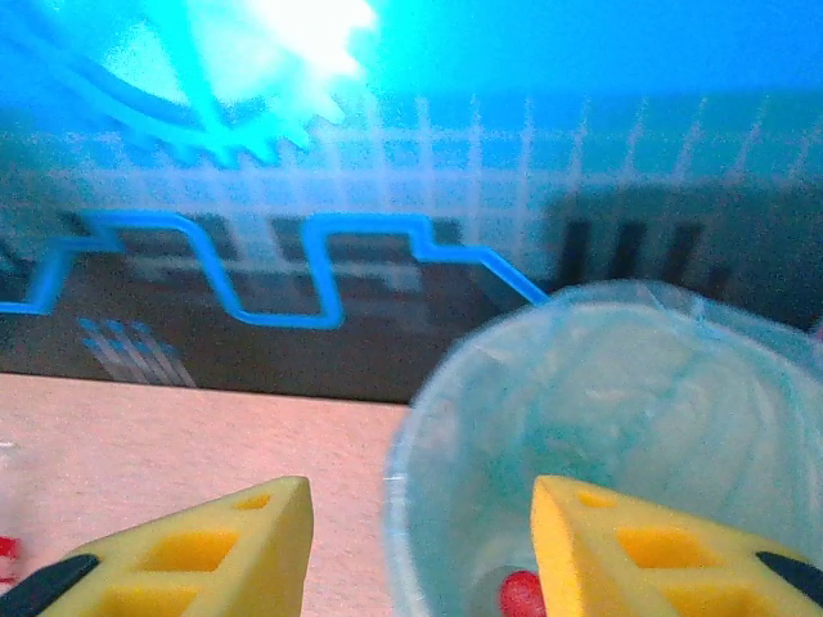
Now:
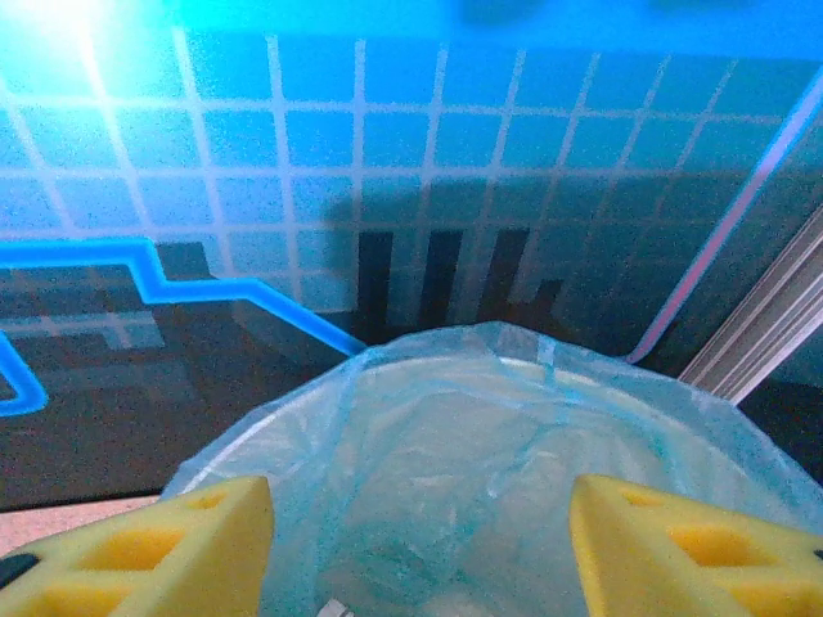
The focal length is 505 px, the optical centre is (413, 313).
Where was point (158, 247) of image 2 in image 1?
[433, 223]
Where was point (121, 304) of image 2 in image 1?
[401, 259]
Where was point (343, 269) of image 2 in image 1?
[552, 246]
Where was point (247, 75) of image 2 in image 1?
[511, 118]
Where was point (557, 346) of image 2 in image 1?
[707, 302]
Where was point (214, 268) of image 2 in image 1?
[465, 239]
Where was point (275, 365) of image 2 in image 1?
[490, 314]
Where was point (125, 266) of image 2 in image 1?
[408, 235]
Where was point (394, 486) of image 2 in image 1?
[576, 394]
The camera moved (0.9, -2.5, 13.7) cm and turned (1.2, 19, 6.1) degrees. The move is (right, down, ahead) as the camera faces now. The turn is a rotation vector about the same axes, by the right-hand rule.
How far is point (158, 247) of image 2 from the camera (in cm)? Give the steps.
Same point in image 1: (433, 223)
Lens distortion: small
Corrected for the turn = (433, 223) rotated by (-1.2, -19, -6.1) degrees = (252, 238)
Disparity in x = 252 - 158 = 94 px
Pixels from centre = 252 - 413 = -161 px
Depth = (focal length * move right - pixels from centre * move ahead) / disparity = (505 * 0.9 - (-161) * 13.7) / 94 = (454.5 - (-2205.7)) / 94 = 2660.2 / 94 = 28.3 cm
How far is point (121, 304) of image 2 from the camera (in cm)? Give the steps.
Same point in image 1: (401, 259)
Lens distortion: small
Corrected for the turn = (401, 259) rotated by (-1.2, -19, -6.1) degrees = (220, 278)
Disparity in x = 220 - 121 = 99 px
Pixels from centre = 220 - 413 = -193 px
Depth = (focal length * move right - pixels from centre * move ahead) / disparity = (505 * 0.9 - (-193) * 13.7) / 99 = (454.5 - (-2644.1)) / 99 = 3098.6 / 99 = 31.3 cm
